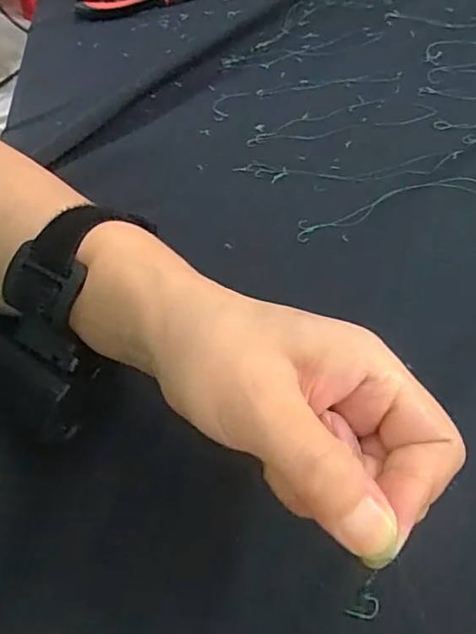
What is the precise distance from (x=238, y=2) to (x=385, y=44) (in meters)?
0.156

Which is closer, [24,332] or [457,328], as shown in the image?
[24,332]

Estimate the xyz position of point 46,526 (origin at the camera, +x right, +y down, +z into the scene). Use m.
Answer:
(-0.084, 0.092, 0.272)

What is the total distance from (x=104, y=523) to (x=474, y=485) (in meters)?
0.175

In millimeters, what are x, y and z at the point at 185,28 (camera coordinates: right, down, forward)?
(-49, -273, 475)

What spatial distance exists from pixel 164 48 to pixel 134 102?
84 millimetres

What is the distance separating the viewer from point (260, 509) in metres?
0.267

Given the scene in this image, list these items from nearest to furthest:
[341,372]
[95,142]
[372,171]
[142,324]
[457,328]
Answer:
1. [341,372]
2. [142,324]
3. [457,328]
4. [372,171]
5. [95,142]

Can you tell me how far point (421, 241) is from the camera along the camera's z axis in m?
0.326

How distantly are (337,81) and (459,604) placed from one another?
36.5 centimetres

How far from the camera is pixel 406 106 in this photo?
396 mm

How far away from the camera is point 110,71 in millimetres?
446

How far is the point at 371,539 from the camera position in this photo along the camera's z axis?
0.156m

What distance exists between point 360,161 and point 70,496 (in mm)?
272

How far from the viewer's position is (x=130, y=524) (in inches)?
10.77

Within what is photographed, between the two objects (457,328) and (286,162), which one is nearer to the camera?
(457,328)

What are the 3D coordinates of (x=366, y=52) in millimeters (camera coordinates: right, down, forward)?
(113, -235, 430)

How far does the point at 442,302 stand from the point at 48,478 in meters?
0.224

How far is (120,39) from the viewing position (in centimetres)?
46.9

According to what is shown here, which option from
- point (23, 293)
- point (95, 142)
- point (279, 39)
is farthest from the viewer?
point (279, 39)

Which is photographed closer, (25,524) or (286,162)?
(25,524)

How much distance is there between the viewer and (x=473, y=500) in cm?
25.2

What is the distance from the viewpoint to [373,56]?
0.427m
